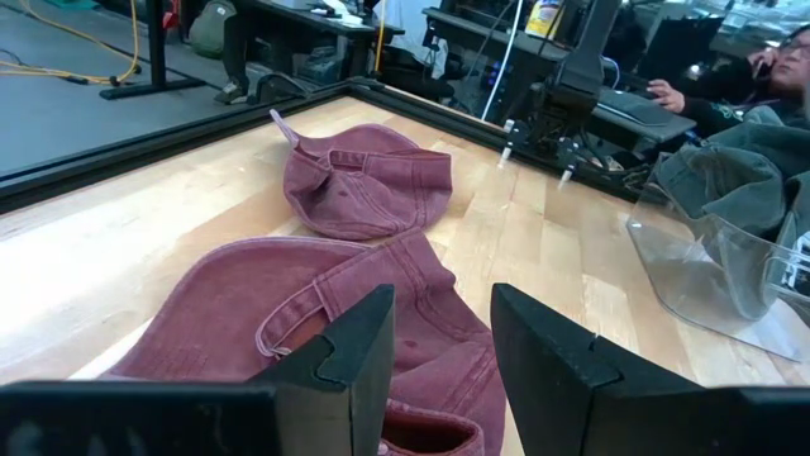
lateral correction for the maroon hat at [367, 183] (m): left by 0.055
fingertip plane to the maroon hat at [367, 183] (m): 0.330
